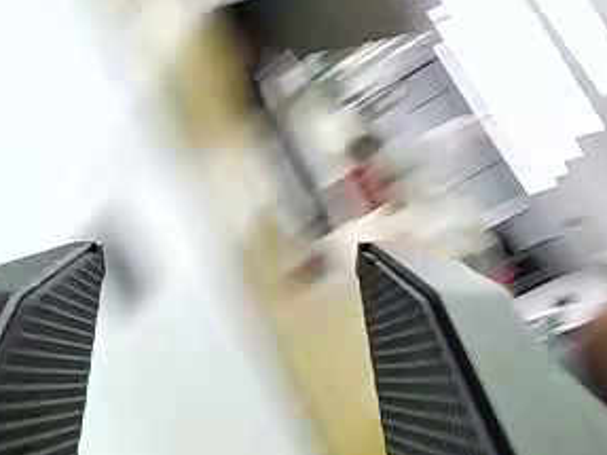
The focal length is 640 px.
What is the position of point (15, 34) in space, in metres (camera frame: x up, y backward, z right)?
(0.092, -0.294, -0.137)

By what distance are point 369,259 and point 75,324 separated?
45mm

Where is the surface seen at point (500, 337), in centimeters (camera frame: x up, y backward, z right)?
(-1.2, -7.1, 2.1)

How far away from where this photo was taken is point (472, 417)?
64mm

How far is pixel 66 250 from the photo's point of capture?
0.300 feet

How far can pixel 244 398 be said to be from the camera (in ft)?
1.066

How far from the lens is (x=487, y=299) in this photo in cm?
7.6

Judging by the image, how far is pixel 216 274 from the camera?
0.374 metres

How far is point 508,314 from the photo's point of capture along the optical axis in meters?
0.074

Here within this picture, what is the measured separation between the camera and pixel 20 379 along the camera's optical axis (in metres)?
0.069

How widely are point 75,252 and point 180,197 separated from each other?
0.294 m

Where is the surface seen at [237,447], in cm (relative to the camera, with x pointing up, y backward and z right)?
(-10.1, -29.3, -3.0)

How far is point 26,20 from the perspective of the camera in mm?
312

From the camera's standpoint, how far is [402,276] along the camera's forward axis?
0.085 metres
